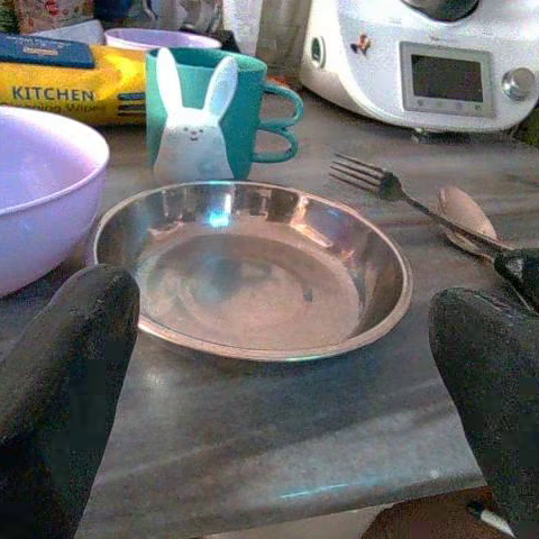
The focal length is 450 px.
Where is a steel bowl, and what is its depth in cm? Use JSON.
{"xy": [261, 272], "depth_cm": 25.6}
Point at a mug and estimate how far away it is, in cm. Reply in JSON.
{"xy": [206, 92], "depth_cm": 27.5}
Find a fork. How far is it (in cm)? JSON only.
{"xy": [375, 180], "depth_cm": 40.8}
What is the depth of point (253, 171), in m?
0.388
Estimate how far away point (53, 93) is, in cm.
37.0
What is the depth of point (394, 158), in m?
0.468
